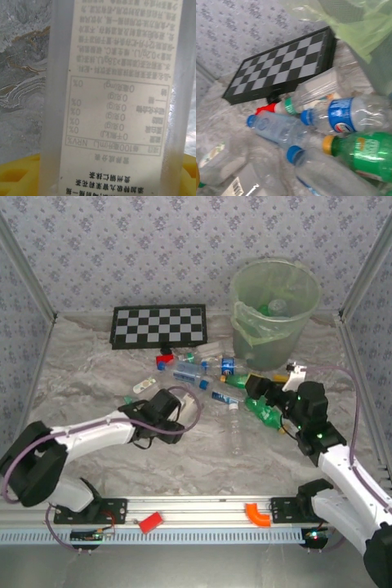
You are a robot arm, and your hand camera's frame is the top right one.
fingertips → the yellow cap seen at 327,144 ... 21.4 centimeters.
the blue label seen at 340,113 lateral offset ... Right 7.1 centimeters.
